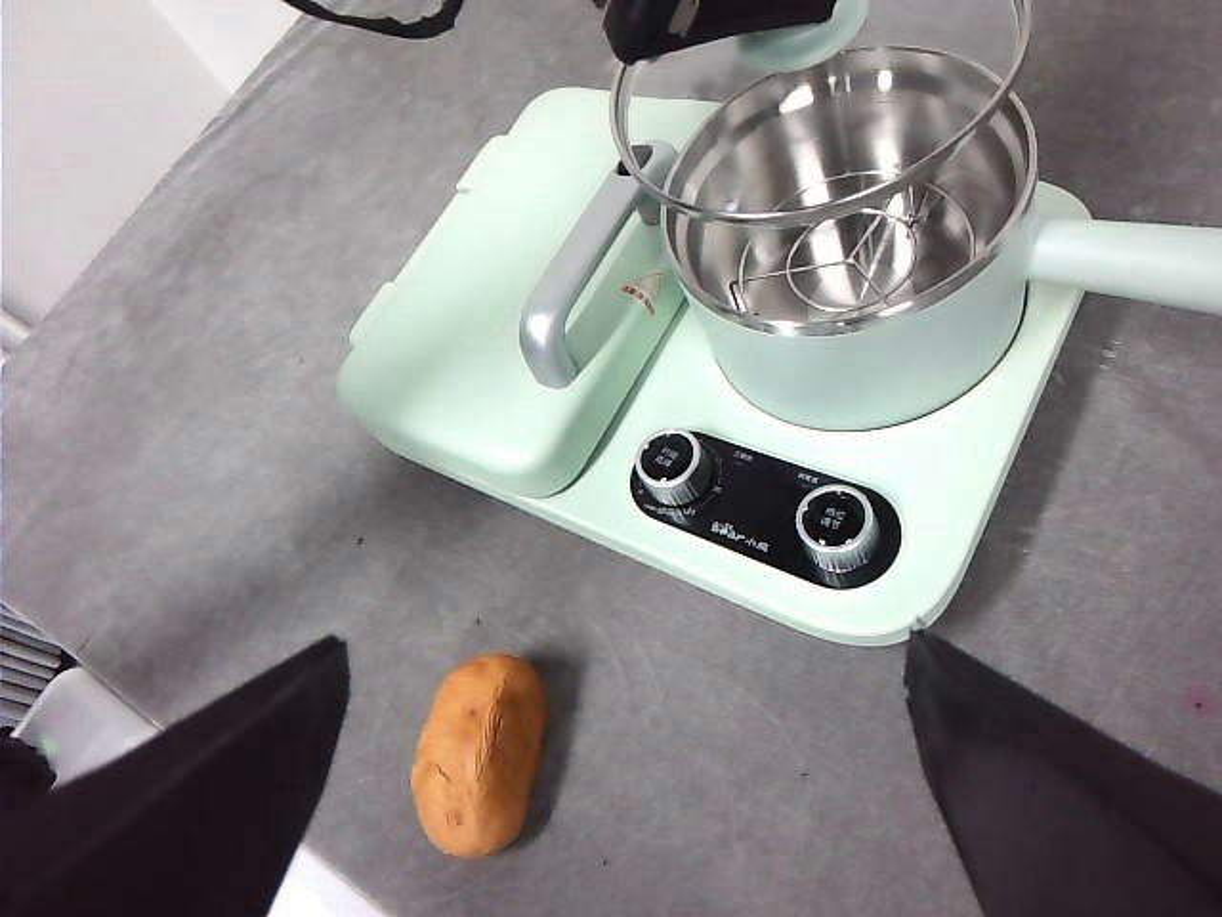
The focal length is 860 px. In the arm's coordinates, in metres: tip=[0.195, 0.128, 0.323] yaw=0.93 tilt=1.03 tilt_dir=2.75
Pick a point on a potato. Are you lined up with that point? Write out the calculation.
Potato: at (482, 755)
Where the gripper would land if lowered straight down: below the picture
Error right in the picture ≈ -0.170 m
Error up in the picture ≈ 0.067 m
Picture right, in the arm's axes = (cos(yaw), sin(yaw)) = (cos(0.93), sin(0.93)) = (0.598, 0.802)
Picture up, in the arm's axes = (-sin(yaw), cos(yaw)) = (-0.802, 0.598)
Move = error right · picture right + error up · picture up = -0.170 · (0.598, 0.802) + 0.067 · (-0.802, 0.598) = (-0.155, -0.096) m
New position = tip + move = (0.195, 0.128) + (-0.155, -0.096) = (0.040, 0.032) m
Distance to move = √((-0.155)² + (-0.096)²) = 0.182 m
Lined up (within 0.02 m)? 0.182 ≥ 0.02, so no
